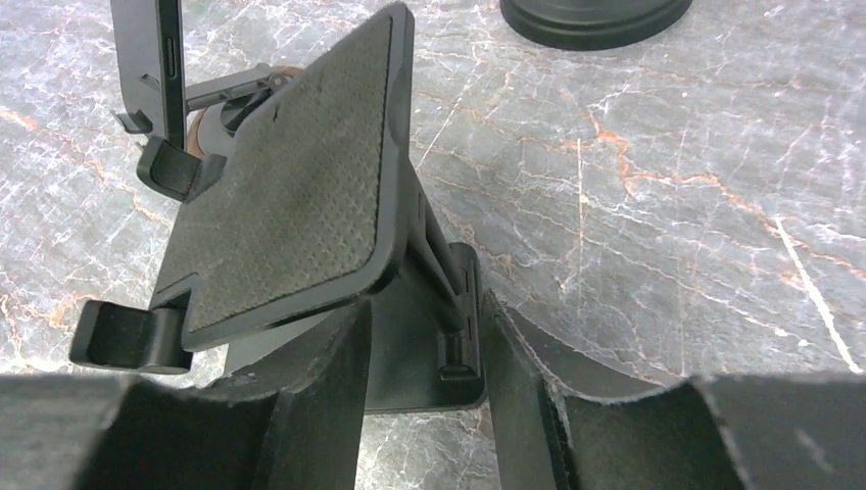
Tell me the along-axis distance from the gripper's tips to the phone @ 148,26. approximately 11.5 cm
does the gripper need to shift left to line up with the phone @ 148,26 yes
